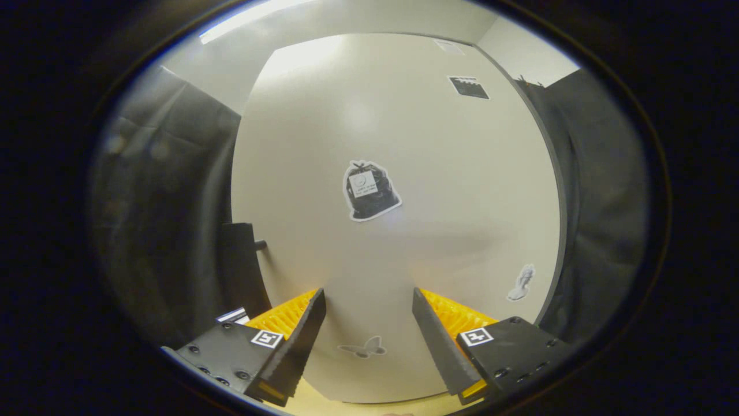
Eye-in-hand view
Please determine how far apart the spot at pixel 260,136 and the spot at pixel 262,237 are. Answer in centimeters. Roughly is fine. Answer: ~12 centimeters
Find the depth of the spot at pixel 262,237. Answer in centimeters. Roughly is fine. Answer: ~15 centimeters
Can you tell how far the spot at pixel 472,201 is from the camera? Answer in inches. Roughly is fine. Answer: ~6 inches
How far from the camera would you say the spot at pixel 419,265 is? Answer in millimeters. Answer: ~147 millimeters
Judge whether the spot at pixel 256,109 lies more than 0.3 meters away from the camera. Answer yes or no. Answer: no
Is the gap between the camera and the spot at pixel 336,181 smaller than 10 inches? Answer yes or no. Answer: yes
